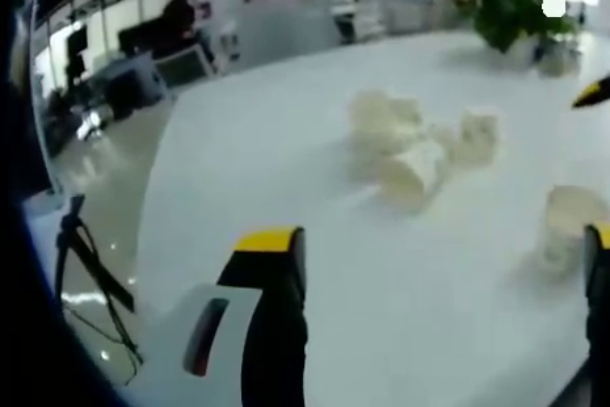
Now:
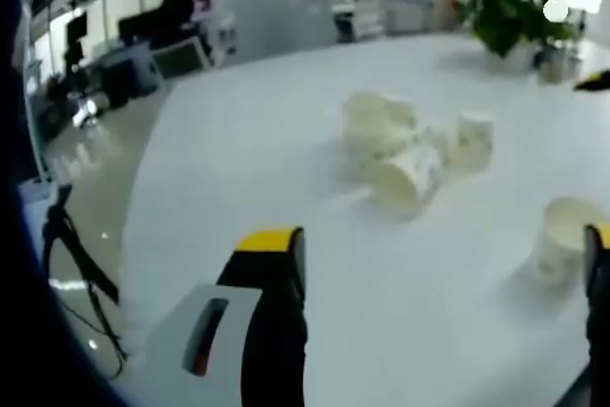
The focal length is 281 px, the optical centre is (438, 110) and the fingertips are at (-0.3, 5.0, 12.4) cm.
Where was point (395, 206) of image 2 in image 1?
[402, 202]
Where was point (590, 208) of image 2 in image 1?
[593, 197]
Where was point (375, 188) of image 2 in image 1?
[382, 185]
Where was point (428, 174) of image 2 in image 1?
[434, 169]
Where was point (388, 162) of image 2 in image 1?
[395, 159]
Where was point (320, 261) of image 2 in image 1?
[324, 260]
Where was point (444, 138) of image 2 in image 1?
[448, 133]
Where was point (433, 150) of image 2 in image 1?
[438, 145]
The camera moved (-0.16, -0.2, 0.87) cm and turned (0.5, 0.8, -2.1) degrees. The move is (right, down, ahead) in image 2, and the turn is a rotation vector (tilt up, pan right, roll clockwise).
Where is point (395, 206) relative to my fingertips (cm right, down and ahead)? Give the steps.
Match in image 1: (402, 202)
Lens distortion: small
Corrected for the turn = (402, 202) rotated by (-0.5, -0.8, 2.1) degrees = (394, 203)
Disparity in y = 203 - 206 = -3 px, too small to triangulate
Estimated depth ~ 34.1 cm
Right of the camera ~ -5.5 cm
Down from the camera ~ 12.3 cm
Offset = (right, down, depth) - fingertips = (-5.5, 12.3, 34.1) - (-0.3, 5.0, 12.4) = (-5.2, 7.3, 21.7) cm
Between the fingers? no
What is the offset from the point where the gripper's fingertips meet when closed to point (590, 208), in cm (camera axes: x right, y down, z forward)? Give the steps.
Match in image 1: (593, 197)
Lens distortion: too large to triangulate
Estimated depth ~ 23.1 cm
Right of the camera ~ 14.7 cm
Down from the camera ~ 9.4 cm
Offset = (right, down, depth) - fingertips = (14.7, 9.4, 23.1) - (-0.3, 5.0, 12.4) = (15.0, 4.4, 10.7) cm
Between the fingers? no
